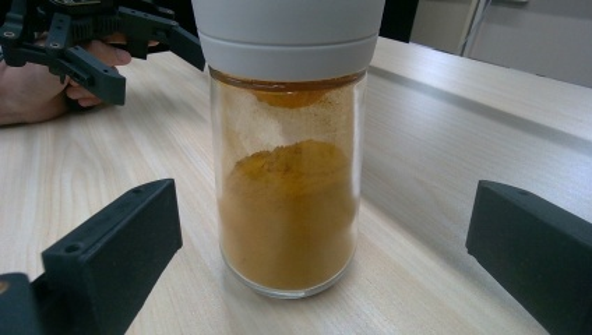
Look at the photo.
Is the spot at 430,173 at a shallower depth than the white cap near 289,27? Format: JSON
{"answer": false}

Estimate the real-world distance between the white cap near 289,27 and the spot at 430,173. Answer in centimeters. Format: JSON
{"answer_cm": 19.8}

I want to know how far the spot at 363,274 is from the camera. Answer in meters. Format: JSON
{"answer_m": 0.169}

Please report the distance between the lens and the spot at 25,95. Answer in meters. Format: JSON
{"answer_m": 0.276}

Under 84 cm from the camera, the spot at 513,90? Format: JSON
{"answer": true}

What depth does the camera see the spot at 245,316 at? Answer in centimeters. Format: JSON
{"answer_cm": 14.8}

